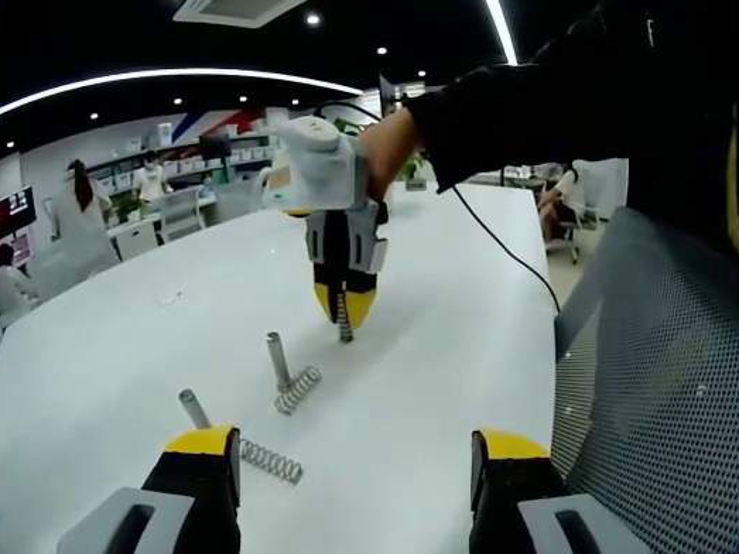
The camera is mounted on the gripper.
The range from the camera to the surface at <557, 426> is 8.2 in.
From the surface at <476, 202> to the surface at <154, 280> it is 46.2 in.
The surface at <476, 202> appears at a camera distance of 46.4 in.
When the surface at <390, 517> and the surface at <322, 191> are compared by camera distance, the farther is the surface at <322, 191>.
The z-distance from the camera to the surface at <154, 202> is 99.6 in.
